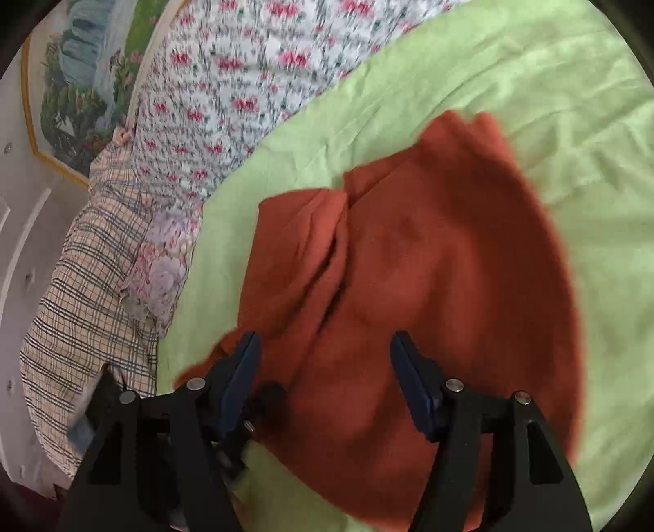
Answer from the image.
Operator: The point at (471, 271): more than 6 cm from the lens or not?
1: No 2: Yes
Robot: 2
Operator: Looking at this photo, what's the depth of the point at (514, 135)?
1: 4 cm 2: 7 cm 3: 3 cm 4: 12 cm
Robot: 4
Operator: If you measured from the camera, would the point at (402, 249) or the point at (327, 115) be closer?
1: the point at (402, 249) 2: the point at (327, 115)
Robot: 1
Operator: What distance separates the point at (350, 196) from the camera?
1: 23 cm 2: 6 cm 3: 9 cm 4: 14 cm
Robot: 1
Operator: How far from the camera would you say the point at (233, 291) is?
1: 40 cm 2: 11 cm 3: 21 cm
Robot: 1
Operator: Estimate depth: the point at (445, 411).
1: 3 cm 2: 1 cm 3: 2 cm 4: 7 cm
Robot: 4
